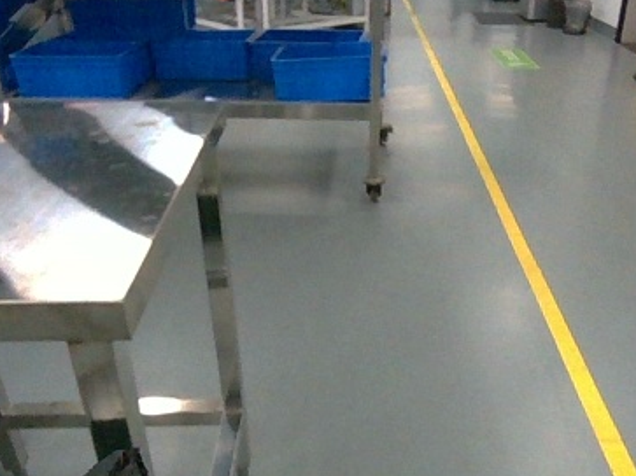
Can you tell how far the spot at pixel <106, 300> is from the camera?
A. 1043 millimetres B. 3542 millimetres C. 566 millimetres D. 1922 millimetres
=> C
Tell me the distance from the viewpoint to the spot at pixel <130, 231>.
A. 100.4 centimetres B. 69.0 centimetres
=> B
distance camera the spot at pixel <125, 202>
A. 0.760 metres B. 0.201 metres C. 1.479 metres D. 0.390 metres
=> A
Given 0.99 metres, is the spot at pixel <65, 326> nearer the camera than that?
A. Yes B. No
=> A
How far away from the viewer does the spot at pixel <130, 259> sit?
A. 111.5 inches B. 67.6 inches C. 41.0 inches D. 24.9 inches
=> D
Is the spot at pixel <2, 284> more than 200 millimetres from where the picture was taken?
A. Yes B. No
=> A
